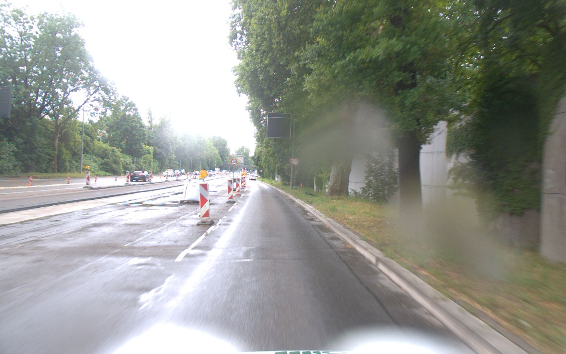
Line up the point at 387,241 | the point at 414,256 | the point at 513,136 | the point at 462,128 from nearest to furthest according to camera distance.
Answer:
the point at 414,256, the point at 387,241, the point at 513,136, the point at 462,128

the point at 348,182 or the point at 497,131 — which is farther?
the point at 348,182

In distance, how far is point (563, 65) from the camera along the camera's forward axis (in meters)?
9.18

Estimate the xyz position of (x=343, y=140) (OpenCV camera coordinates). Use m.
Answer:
(3.20, -1.80, 27.04)

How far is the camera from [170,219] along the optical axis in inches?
625

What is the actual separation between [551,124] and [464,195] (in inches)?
316

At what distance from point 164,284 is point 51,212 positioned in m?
12.8

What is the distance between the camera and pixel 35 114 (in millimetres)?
50889

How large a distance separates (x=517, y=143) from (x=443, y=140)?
8.89 m

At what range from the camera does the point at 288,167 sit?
5621cm

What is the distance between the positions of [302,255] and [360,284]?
7.87 feet

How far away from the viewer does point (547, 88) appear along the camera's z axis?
9.75 m

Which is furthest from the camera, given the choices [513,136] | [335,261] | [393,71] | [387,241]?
[513,136]

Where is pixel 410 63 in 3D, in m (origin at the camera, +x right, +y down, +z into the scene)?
(3.45, -2.96, 13.40)

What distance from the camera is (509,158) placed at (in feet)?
43.2

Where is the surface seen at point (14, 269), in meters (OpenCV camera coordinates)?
(-4.29, 1.43, 7.47)

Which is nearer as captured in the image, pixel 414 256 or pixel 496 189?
pixel 414 256

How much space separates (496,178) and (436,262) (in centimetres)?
727

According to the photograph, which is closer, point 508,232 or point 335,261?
point 335,261

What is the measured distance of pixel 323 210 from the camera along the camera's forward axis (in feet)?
60.9

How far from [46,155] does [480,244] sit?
5335 centimetres

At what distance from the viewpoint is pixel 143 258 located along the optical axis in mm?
8583

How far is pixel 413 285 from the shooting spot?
6.39m
